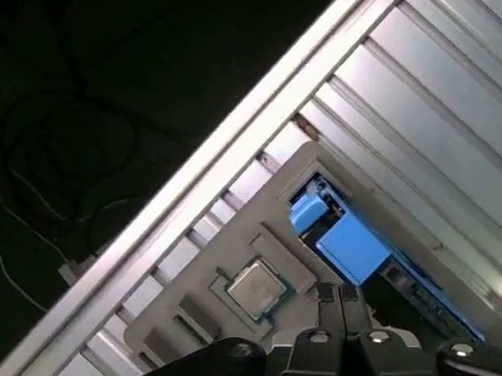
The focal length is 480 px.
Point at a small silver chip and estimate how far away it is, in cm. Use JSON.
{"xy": [257, 289], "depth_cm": 34.3}
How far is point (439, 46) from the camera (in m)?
0.370
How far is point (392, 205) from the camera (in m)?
0.367
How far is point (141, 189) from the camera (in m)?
1.193
